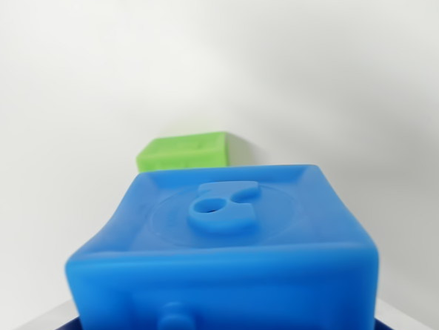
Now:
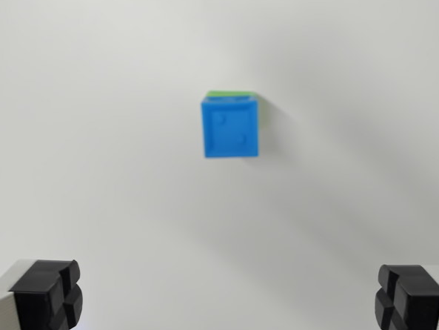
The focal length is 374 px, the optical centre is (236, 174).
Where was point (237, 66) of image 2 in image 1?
[192, 93]
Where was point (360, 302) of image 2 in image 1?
out of view
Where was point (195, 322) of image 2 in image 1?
out of view
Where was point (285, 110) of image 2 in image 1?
[281, 153]
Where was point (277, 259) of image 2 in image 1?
out of view
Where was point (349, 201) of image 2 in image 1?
[402, 281]
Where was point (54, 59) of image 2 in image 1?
out of view
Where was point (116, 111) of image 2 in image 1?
[11, 188]
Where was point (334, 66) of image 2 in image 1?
[356, 73]
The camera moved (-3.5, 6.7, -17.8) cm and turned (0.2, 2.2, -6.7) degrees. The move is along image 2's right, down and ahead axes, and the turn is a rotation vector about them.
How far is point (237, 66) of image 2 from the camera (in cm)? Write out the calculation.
In image 1: (192, 93)
Lens distortion: small
With the camera's turn undone = (192, 93) rotated by (-0.2, -2.2, 6.7) degrees = (187, 89)
Shift in x = 187 − 237 = -50 px
Pixels from centre = 187 − 236 = -49 px
Depth = (focal length × move right − pixels from centre × move ahead) / shift = (374 × (-3.5) − (-49) × (-17.8)) / (-50) = (-1309 − 872.2) / (-50) = -2181.2 / (-50) = 43.6 cm
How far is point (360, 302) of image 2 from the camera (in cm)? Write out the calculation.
In image 1: out of view, so can't triangulate
Depth by eye ≈ 53.2 cm
